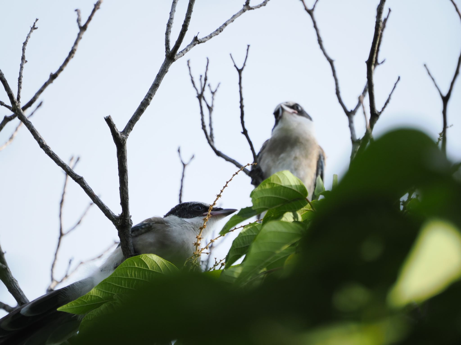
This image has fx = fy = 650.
Give your best guess for how wide the perched bird at (291, 148) is.

5.5 cm

What's the distance from my viewpoint to the perched bird at (291, 148)?

58.1 cm

